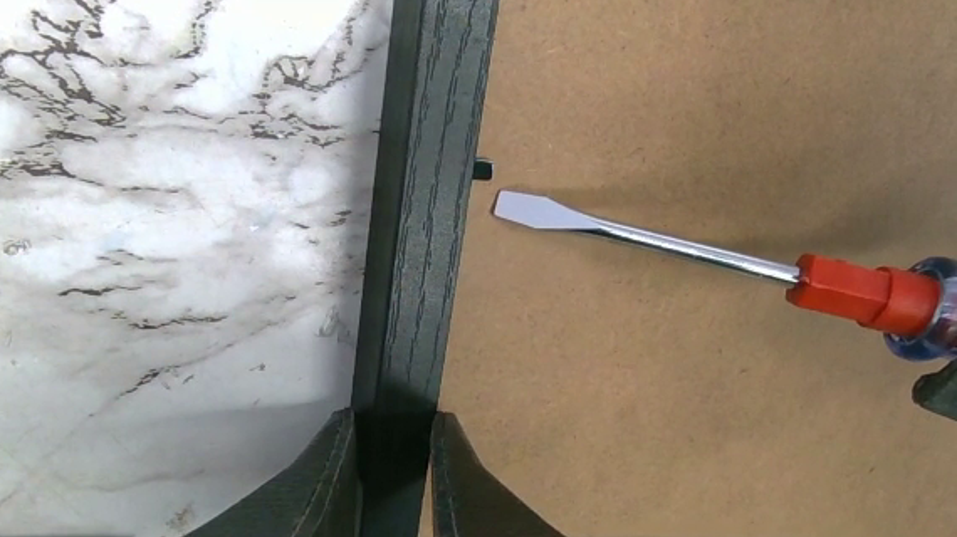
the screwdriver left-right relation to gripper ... Right
